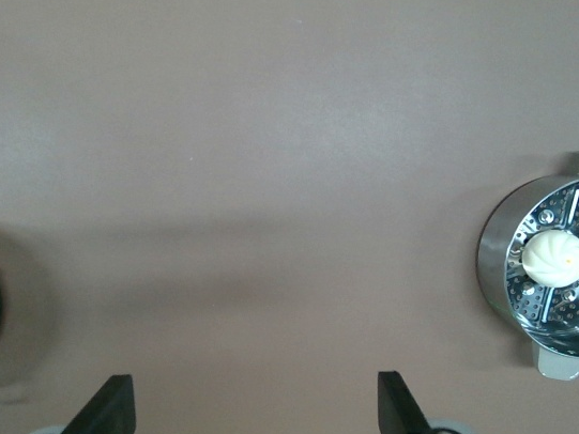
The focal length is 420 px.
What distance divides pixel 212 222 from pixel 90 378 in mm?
306

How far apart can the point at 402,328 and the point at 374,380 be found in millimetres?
90

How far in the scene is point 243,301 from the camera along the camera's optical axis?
598 millimetres

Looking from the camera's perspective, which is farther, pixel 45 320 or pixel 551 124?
pixel 45 320

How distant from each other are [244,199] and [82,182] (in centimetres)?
23.0

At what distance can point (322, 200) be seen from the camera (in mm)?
581

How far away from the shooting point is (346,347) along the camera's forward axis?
605 millimetres

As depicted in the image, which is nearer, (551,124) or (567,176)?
(567,176)

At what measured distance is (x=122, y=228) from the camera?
23.11 inches

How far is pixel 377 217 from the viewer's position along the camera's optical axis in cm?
58.3

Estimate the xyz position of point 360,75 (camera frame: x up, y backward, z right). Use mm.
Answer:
(190, -560, 94)

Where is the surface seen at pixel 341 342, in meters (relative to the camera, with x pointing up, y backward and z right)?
(-0.185, -0.604, 0.077)

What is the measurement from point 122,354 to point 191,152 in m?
0.32

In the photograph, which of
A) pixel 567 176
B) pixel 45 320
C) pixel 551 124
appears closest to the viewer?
pixel 567 176

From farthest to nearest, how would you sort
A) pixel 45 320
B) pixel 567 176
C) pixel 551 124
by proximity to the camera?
pixel 45 320 > pixel 551 124 > pixel 567 176

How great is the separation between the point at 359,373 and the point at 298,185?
0.962 ft

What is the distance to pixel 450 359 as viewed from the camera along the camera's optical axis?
60.6cm

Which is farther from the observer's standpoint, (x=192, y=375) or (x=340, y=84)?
(x=192, y=375)

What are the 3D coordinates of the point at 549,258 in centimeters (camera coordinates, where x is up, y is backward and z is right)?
(-5.6, -55.7, 35.1)

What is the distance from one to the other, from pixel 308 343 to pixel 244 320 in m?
0.10

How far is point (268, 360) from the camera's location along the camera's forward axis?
0.61 m

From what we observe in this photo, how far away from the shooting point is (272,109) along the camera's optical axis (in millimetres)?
566

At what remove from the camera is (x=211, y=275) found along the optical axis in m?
0.59
